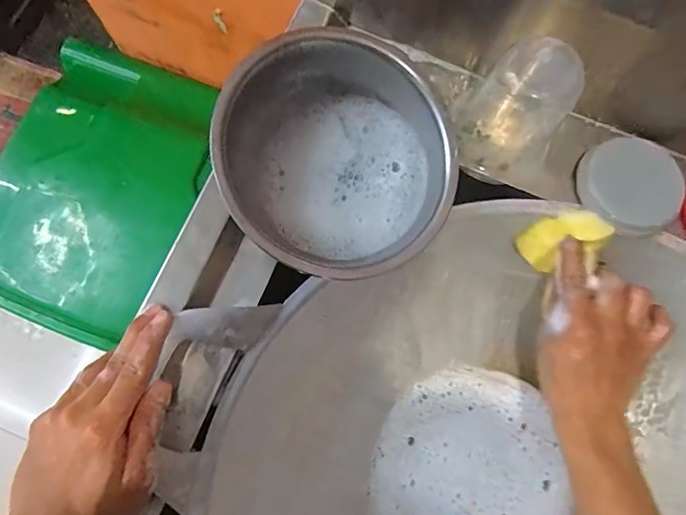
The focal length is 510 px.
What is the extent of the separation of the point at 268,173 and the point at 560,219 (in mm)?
240

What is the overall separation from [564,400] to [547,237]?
0.132 m

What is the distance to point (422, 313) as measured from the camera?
483 millimetres

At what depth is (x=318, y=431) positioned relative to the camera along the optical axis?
1.517 feet

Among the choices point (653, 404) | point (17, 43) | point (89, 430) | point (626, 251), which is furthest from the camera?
point (17, 43)

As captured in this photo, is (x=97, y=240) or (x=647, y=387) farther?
(x=97, y=240)

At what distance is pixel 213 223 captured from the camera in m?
0.387

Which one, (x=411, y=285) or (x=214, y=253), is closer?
(x=214, y=253)

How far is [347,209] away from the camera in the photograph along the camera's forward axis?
40.2cm

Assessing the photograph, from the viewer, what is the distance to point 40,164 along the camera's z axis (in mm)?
683

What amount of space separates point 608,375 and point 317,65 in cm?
32.7

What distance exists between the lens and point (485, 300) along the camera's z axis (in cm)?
48.6

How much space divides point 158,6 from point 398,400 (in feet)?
1.746

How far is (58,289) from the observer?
67.0cm

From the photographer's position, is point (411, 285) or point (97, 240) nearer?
point (411, 285)

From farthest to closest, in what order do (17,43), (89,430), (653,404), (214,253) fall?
(17,43), (653,404), (214,253), (89,430)

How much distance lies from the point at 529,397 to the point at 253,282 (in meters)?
0.306

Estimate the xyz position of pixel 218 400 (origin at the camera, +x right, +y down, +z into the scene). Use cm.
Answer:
(-9.6, 11.0, 38.9)

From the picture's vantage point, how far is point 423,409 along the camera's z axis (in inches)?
19.88

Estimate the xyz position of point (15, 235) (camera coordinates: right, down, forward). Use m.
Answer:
(-0.426, -0.029, 0.659)

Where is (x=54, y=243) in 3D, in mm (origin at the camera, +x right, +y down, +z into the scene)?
(-378, -19, 663)

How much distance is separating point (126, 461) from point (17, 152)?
52.8 cm

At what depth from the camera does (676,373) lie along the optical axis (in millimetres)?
464
